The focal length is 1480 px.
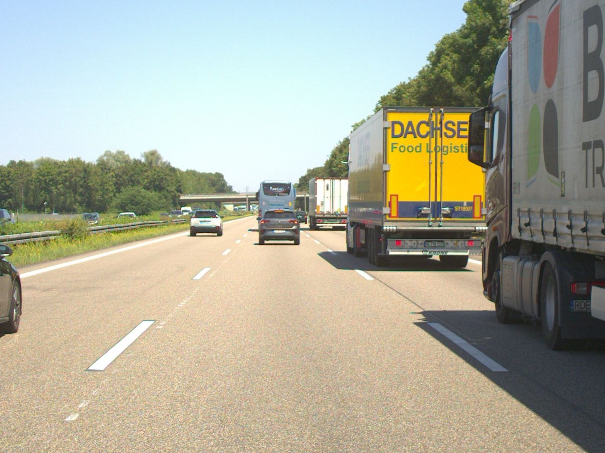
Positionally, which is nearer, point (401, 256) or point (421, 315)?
point (421, 315)

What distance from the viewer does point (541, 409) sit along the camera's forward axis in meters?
11.3

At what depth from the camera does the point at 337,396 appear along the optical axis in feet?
39.3

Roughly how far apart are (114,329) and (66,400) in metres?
6.84

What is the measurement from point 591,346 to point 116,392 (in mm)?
4845

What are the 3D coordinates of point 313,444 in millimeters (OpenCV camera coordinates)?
(70, 1396, 9504)

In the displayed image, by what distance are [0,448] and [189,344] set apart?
7098mm

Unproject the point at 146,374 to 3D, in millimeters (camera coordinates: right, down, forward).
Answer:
(-1419, 1337, 13443)

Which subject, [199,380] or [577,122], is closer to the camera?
[199,380]

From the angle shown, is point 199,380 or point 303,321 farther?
point 303,321

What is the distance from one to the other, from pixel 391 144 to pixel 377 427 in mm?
27049

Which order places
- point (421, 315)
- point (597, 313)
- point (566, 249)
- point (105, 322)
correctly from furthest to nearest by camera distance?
1. point (421, 315)
2. point (105, 322)
3. point (566, 249)
4. point (597, 313)

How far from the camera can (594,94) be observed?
46.0 ft

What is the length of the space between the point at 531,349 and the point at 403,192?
60.1ft

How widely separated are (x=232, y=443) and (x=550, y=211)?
7565 millimetres

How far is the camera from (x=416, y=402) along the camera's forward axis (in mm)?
11726

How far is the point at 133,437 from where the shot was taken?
9.80 metres

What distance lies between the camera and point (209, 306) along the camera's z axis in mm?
22564

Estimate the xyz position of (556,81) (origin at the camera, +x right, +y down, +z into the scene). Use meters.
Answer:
(2.71, -1.54, 15.78)

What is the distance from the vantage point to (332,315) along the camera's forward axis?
20.6 m

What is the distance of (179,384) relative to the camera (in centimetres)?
1262

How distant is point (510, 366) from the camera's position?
14247 millimetres

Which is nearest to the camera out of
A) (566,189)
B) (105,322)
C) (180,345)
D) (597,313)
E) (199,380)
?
(199,380)
